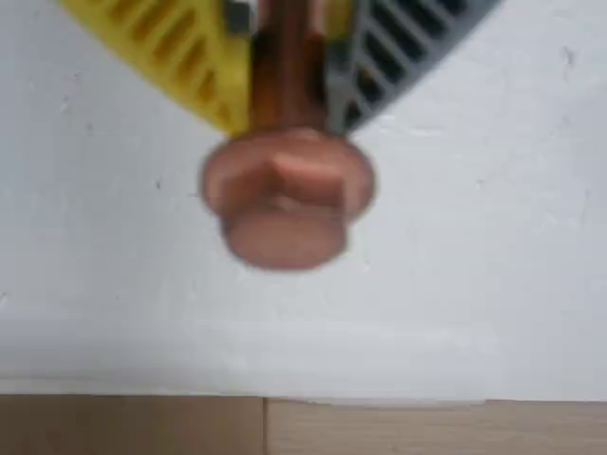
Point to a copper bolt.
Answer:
(285, 205)

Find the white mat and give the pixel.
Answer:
(493, 245)

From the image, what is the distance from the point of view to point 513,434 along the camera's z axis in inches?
8.91

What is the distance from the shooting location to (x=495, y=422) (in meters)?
0.230
